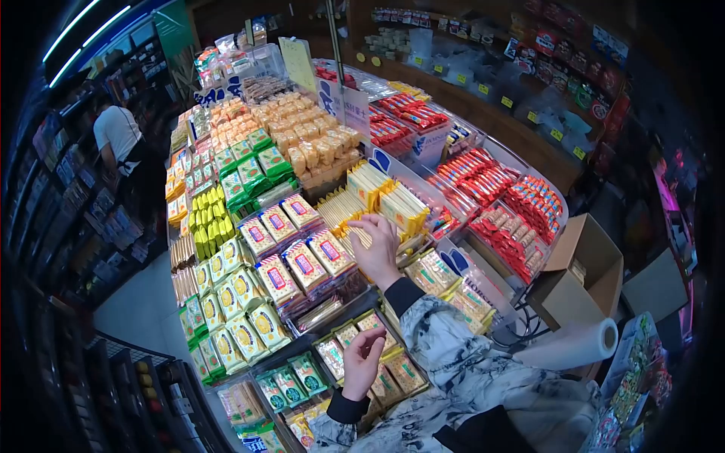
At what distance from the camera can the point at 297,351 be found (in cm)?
55.3

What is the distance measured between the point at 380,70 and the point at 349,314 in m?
2.877

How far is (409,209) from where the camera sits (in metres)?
0.560

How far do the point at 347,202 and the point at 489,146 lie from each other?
2.931ft

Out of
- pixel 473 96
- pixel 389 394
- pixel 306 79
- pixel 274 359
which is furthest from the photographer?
pixel 473 96

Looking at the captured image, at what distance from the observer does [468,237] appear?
2.554 feet

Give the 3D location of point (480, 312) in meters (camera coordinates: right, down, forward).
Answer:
(0.292, 0.219, 0.476)

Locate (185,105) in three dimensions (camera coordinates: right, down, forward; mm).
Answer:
(-3457, -2312, 3208)

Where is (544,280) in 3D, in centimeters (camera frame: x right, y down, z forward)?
(71.8, 22.7, 66.8)

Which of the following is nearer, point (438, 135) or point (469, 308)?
point (469, 308)

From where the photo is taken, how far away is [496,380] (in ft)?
0.668

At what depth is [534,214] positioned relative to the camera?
0.721m

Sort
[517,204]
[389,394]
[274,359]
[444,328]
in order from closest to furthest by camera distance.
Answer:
[444,328] → [389,394] → [274,359] → [517,204]

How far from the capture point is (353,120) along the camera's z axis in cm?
62.6

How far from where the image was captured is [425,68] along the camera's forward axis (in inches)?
77.25

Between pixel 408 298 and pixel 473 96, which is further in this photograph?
pixel 473 96

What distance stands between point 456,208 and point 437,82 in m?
1.904

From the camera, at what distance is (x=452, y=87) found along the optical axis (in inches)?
73.76

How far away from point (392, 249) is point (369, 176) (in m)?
0.283

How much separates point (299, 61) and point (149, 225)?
2145 mm

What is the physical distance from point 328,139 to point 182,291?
0.704 metres

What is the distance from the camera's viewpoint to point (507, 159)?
1.016m
